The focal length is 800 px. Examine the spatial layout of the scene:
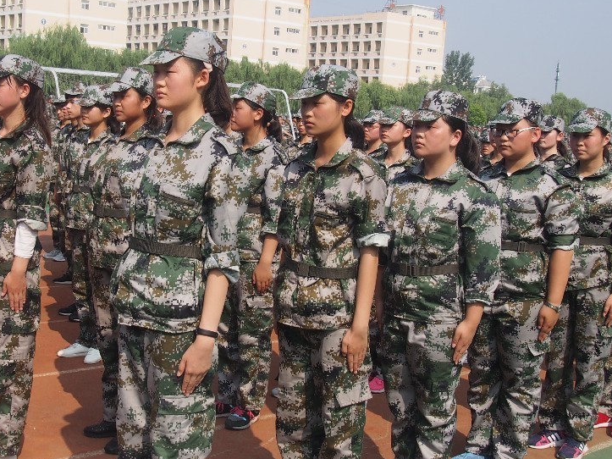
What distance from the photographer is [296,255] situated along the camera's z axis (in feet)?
12.0

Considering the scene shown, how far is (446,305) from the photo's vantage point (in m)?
4.04

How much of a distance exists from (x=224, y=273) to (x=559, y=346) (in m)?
2.95

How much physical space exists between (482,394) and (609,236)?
1363 millimetres

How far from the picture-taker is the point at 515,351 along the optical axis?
15.3ft

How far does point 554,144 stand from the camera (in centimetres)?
657

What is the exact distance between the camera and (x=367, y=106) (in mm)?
60559

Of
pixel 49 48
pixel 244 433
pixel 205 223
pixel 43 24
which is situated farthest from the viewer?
pixel 43 24

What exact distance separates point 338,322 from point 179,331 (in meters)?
0.83

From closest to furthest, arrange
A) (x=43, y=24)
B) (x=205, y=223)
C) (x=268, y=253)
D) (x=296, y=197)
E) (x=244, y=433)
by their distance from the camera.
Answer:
1. (x=205, y=223)
2. (x=296, y=197)
3. (x=268, y=253)
4. (x=244, y=433)
5. (x=43, y=24)

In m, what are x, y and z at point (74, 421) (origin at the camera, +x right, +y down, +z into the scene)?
(-1.51, 1.25, 5.10)

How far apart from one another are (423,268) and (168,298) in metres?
1.53

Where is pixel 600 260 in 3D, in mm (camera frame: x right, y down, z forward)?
(1889, 200, 5236)

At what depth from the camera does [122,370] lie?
3153mm

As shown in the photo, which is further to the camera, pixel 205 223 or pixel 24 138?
pixel 24 138

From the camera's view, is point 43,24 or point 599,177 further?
point 43,24

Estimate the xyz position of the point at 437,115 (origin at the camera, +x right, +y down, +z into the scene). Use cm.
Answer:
(65, -57, 401)

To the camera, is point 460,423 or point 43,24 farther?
point 43,24

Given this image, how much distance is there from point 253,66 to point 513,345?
58.6m

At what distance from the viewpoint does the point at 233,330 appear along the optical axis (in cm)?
544

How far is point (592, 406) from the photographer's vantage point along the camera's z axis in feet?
17.3

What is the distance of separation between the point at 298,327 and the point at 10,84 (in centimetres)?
200

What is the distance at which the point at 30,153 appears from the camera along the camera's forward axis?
408 centimetres
